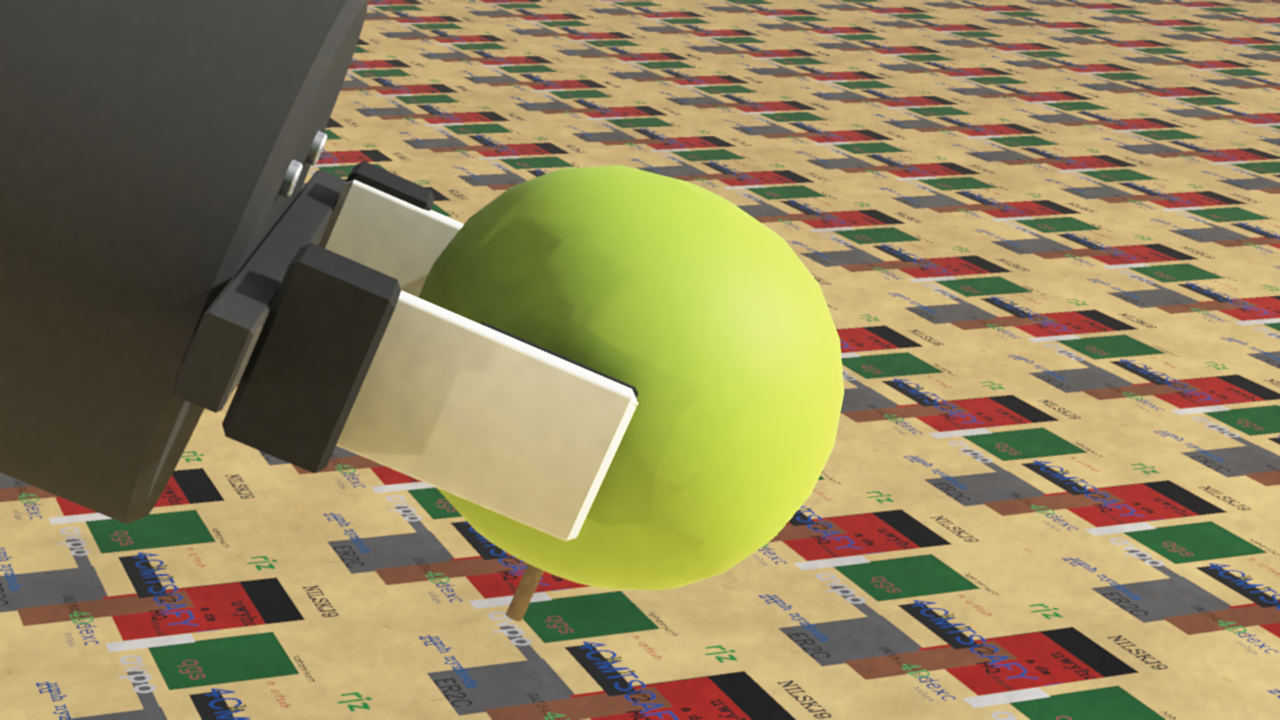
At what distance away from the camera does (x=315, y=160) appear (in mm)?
338

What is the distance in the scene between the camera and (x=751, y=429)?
1.004 feet

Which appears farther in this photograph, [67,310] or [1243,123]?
[1243,123]

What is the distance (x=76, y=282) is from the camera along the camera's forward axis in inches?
11.21

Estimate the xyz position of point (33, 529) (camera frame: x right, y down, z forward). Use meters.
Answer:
(-0.298, 0.083, 1.144)

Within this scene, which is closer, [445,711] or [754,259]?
[754,259]

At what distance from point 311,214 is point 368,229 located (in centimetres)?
1.5

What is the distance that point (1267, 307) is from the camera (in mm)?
1656

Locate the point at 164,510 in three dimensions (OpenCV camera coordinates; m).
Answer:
(-0.240, 0.076, 1.176)

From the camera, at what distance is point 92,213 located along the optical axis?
28.3cm

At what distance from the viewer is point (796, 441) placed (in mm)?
312

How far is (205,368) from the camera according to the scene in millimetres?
264

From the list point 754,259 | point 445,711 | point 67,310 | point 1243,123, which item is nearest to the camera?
point 67,310

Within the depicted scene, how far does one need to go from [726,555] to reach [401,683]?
2.243ft

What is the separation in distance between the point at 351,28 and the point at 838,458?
999 mm

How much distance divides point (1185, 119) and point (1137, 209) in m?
0.477

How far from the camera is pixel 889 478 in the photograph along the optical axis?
1.264m

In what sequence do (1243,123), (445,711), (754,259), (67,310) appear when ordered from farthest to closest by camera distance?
1. (1243,123)
2. (445,711)
3. (754,259)
4. (67,310)

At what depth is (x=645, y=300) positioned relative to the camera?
11.88 inches

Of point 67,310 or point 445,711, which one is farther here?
point 445,711

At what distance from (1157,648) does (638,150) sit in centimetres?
116.0

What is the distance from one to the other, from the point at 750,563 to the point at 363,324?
0.865m

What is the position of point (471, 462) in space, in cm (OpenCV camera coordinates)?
(-2.1, 1.3, 29.4)
